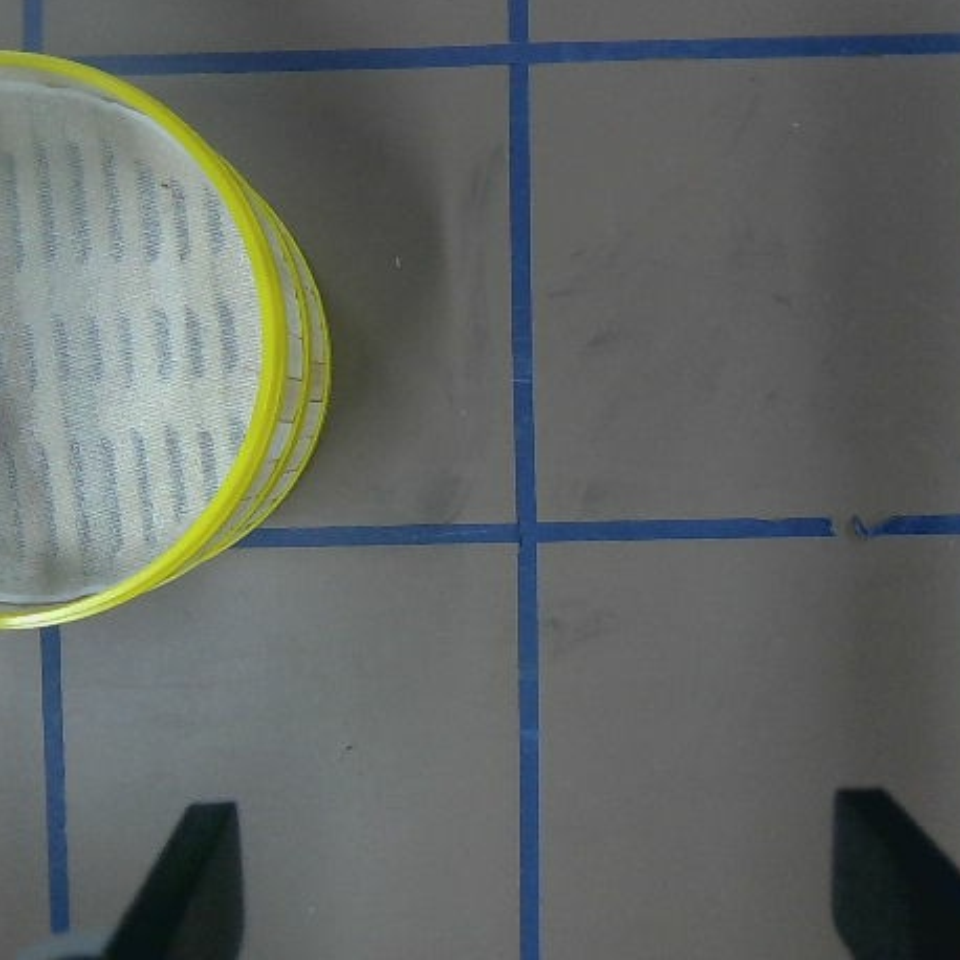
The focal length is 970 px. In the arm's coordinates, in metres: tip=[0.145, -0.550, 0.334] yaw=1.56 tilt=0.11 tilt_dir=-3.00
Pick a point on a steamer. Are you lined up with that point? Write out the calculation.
Steamer: pixel (277, 271)
Spot straight below the gripper: (495, 579)
Error right in the image ≈ -0.084 m
Error up in the image ≈ 0.133 m
Image right, in the arm's axes = (cos(yaw), sin(yaw)) = (cos(1.56), sin(1.56)) = (0.011, 1.000)
Image up, in the arm's axes = (-sin(yaw), cos(yaw)) = (-1.000, 0.011)
Move = error right * image right + error up * image up = -0.084 * (0.011, 1.000) + 0.133 * (-1.000, 0.011) = (-0.134, -0.083) m
Goal = tip + move = (0.145, -0.550) + (-0.134, -0.083) = (0.011, -0.633) m
Length of the move = sqrt((-0.134)^2 + (-0.083)^2) = 0.158 m
Lined up (within 0.02 m)? 0.158 >= 0.02, so no
